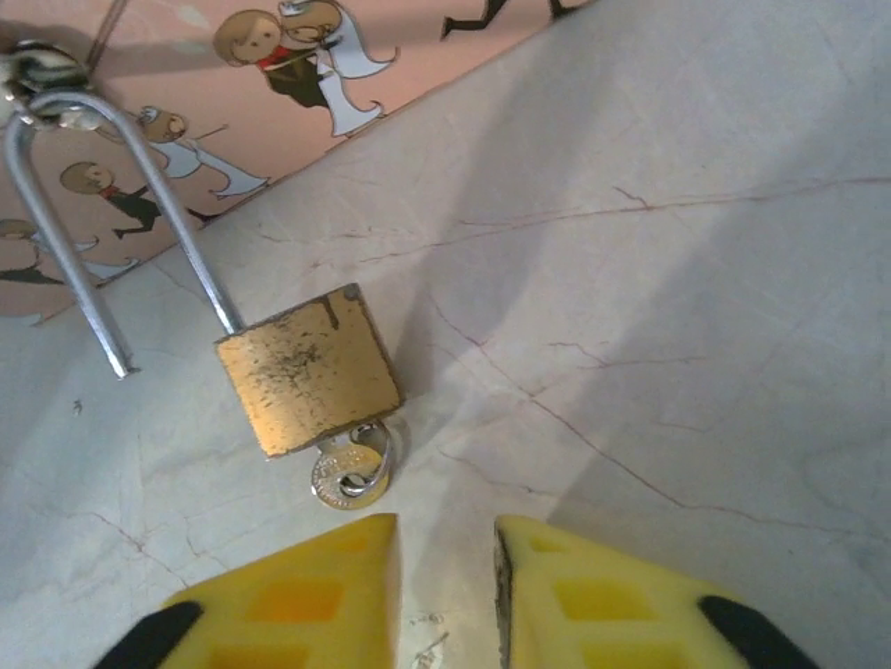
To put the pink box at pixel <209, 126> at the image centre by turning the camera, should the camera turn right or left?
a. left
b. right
a
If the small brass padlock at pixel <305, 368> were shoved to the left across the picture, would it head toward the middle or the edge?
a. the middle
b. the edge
b
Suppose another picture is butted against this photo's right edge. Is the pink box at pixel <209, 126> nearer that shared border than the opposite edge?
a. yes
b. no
b
